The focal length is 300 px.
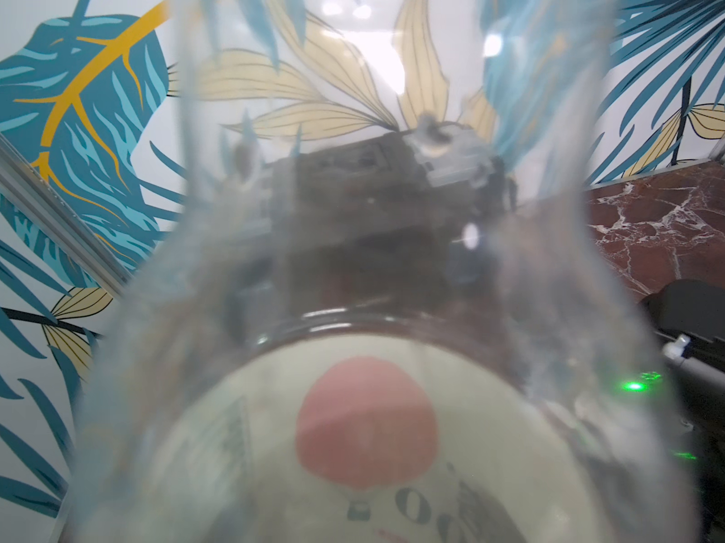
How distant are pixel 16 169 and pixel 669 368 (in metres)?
0.686

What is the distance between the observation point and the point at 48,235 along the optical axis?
44.4 centimetres

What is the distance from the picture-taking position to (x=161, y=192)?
0.471 metres

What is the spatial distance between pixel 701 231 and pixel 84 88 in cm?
90.8

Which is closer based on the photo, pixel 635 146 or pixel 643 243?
pixel 643 243

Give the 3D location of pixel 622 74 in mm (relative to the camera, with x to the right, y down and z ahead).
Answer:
(422, -300, 498)

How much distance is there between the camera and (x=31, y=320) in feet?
1.319

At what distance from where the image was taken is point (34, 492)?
368 mm

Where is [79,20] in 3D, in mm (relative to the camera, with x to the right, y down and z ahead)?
(-312, -259, 330)

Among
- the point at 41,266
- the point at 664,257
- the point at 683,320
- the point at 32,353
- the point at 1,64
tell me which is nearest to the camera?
the point at 683,320

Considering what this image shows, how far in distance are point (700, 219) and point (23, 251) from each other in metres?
1.029

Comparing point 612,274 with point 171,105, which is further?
point 612,274

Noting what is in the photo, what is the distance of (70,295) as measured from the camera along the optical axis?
1.531 feet

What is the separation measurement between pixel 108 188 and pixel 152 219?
0.068 meters

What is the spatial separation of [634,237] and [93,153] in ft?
2.715

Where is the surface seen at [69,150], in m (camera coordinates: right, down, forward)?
(-0.398, -0.155, 0.407)

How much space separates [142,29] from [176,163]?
153 millimetres

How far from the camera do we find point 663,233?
19.69 inches

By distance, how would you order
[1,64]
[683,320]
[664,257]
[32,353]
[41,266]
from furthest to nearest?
[664,257] → [41,266] → [32,353] → [1,64] → [683,320]

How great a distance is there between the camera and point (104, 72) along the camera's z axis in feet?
1.191

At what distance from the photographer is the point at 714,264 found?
45.3 cm

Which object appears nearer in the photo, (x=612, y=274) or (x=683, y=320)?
(x=683, y=320)

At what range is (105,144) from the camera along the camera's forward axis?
413mm
